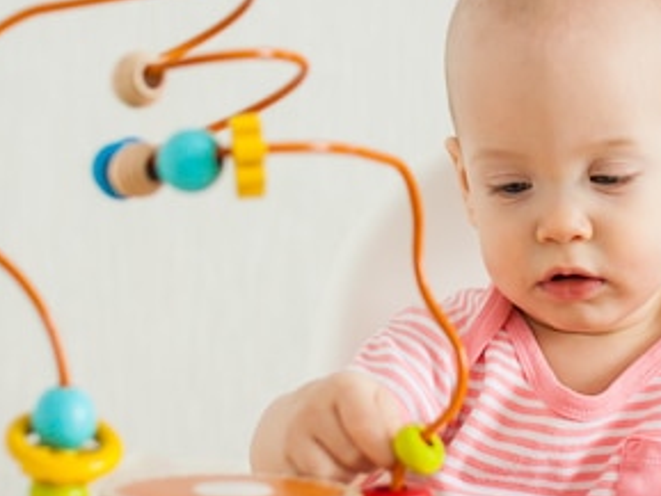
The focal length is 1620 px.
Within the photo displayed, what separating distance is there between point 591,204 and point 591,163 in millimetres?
24

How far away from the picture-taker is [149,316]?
2258mm

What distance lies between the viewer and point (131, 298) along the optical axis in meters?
2.26

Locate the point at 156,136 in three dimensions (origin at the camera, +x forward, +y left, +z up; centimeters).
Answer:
(222, 23, 15)

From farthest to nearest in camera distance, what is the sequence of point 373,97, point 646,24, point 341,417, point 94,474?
point 373,97 → point 646,24 → point 341,417 → point 94,474

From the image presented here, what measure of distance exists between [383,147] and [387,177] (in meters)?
0.11

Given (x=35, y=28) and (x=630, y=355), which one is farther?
(x=35, y=28)

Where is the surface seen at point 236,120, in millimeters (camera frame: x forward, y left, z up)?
(579, 33, 45)

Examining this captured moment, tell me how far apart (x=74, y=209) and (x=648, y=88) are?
56.8 inches

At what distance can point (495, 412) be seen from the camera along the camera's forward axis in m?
0.98

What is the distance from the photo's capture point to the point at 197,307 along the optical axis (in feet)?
7.35

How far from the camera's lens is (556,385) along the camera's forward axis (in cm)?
98

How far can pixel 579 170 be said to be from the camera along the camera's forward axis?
92cm

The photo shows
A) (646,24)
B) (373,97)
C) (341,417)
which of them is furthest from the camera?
(373,97)

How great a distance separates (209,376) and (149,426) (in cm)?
11

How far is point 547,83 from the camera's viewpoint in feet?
2.98

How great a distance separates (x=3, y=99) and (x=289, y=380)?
1.80 feet

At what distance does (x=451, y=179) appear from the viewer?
1.15 metres

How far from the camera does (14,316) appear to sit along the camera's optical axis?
2322 mm

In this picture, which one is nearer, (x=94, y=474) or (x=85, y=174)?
(x=94, y=474)

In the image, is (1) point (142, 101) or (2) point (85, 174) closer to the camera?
(1) point (142, 101)

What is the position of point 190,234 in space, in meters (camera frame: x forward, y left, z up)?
(2.24, 0.19, 0.02)

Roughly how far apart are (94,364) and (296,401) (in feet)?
4.89
